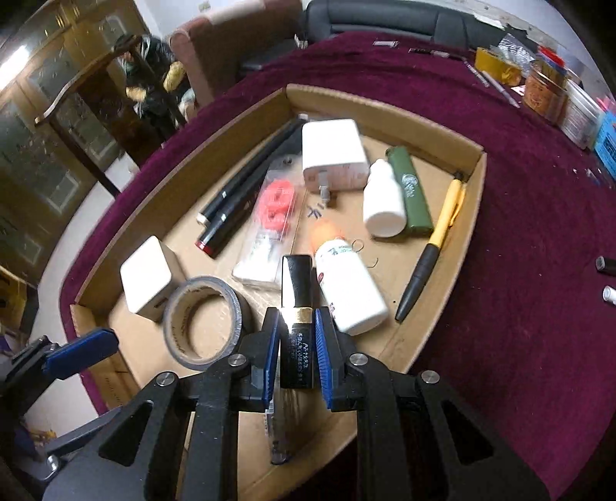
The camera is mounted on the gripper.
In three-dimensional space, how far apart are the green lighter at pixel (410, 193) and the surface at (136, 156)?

~84.6 centimeters

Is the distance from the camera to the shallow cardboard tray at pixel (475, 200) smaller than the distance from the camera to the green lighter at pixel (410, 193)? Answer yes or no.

yes

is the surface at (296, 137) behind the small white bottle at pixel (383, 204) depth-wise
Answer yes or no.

yes

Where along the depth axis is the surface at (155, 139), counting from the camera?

~66.5 centimeters

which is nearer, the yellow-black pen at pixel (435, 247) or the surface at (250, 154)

the yellow-black pen at pixel (435, 247)

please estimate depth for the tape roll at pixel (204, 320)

~14.2 centimeters

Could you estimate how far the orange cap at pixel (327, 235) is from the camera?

~13.5 centimeters

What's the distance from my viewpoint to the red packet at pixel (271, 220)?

~15.3 centimeters

